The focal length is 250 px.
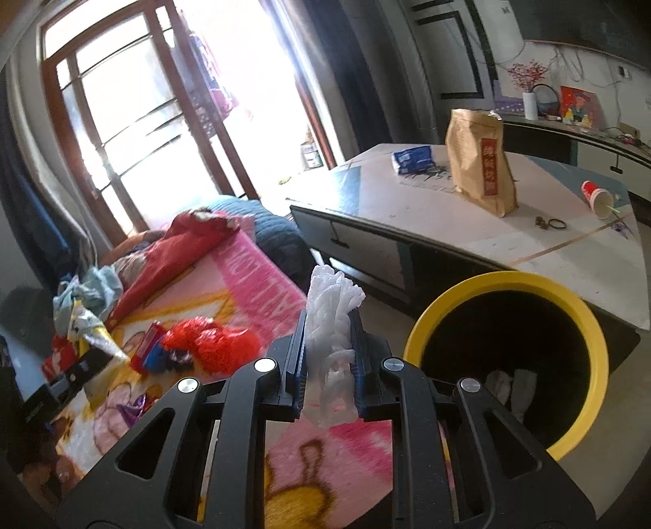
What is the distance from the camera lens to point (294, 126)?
2.54 meters

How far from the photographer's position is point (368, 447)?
0.507ft

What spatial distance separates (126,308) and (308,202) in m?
0.73

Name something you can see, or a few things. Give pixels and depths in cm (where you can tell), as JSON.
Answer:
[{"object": "red cup", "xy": [596, 197]}, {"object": "blue packet", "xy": [413, 159], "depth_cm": 84.3}, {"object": "low table", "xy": [448, 220], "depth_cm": 56.5}, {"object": "brown paper bag", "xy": [480, 163], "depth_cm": 46.6}, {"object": "yellow-rimmed bin", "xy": [509, 281], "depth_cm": 28.0}]

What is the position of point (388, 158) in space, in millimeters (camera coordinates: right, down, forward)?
(290, -460, 1065)

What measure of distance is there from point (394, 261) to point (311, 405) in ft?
2.18

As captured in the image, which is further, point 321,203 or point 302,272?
point 321,203

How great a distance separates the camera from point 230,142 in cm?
150.0

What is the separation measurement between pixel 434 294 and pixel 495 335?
1.058ft

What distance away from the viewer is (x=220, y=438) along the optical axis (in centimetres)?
4.6

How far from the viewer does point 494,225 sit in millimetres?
488

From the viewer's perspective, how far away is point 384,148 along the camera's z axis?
122.9 centimetres

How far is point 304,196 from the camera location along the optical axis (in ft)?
3.35

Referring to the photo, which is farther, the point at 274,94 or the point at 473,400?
the point at 274,94

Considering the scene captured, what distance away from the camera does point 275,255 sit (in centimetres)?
72.5

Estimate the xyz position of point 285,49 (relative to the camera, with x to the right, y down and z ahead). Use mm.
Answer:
(-297, -1547, 1360)

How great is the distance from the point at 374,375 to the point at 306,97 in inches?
79.00
